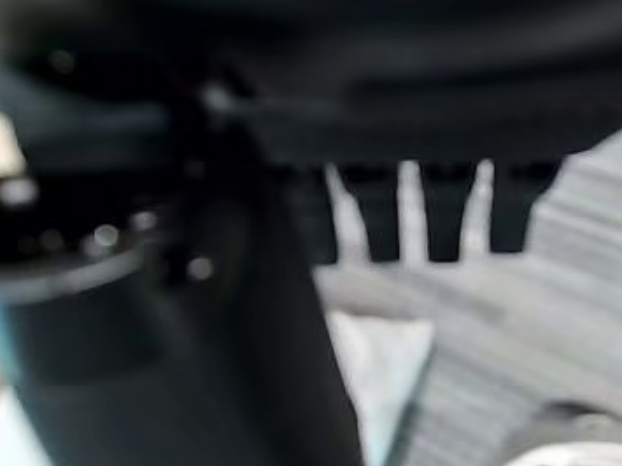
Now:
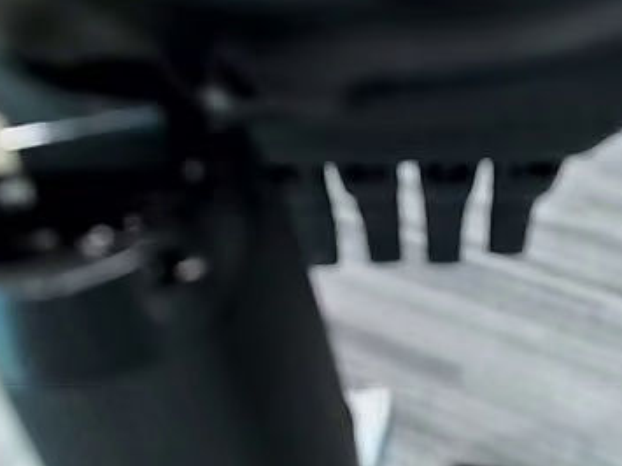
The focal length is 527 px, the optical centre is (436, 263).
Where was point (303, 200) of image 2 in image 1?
on the gripper
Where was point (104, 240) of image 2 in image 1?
on the gripper
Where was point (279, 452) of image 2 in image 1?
on the gripper
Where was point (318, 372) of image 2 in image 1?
on the gripper
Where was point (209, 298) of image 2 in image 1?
on the gripper
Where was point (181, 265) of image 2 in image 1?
on the gripper
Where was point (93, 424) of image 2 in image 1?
on the gripper
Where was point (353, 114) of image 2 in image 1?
on the gripper
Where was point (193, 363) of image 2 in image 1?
on the gripper
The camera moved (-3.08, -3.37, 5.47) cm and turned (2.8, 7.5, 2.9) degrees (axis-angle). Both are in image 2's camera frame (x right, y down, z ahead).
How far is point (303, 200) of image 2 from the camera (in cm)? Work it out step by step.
Same point in image 1: it moves with the camera, so can't triangulate
Depth by eye ≈ 10.6 cm
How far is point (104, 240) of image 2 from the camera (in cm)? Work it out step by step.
Same point in image 1: it moves with the camera, so can't triangulate
Depth by eye ≈ 6.3 cm
